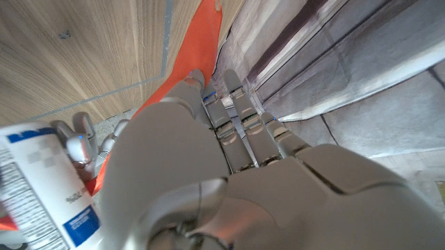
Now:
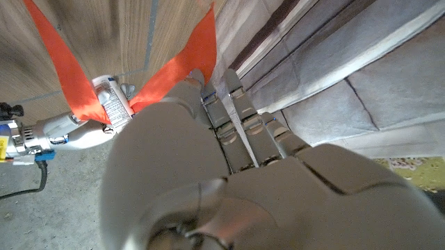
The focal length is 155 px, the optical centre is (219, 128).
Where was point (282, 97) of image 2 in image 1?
[323, 99]
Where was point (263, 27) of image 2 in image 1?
[297, 16]
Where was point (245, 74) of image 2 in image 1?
[272, 75]
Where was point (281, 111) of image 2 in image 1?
[322, 116]
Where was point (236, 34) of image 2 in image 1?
[261, 29]
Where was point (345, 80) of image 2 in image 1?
[428, 71]
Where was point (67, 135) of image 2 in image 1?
moved
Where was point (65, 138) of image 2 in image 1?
moved
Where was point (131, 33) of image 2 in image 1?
[145, 37]
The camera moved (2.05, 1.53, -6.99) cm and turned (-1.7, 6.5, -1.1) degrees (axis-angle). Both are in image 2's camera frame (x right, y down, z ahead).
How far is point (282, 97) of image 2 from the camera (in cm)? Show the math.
Same point in image 1: (323, 99)
Lens distortion: small
Corrected for the turn = (323, 99) rotated by (1.7, -6.5, 1.1) degrees = (300, 98)
Disparity in x = 300 - 282 = 18 px
Pixels from centre = 300 - 219 = 81 px
Depth = (focal length · move right - pixels from centre · move ahead) / disparity = (155 · 2.05 - 81 · (-6.99)) / 18 = (317.75 - (-566.19)) / 18 = 883.94 / 18 = 49.1 cm
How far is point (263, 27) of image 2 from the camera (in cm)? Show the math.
Same point in image 1: (297, 16)
Lens distortion: small, but non-square pixels can throw off triangulation
Estimated depth ≈ 46.9 cm
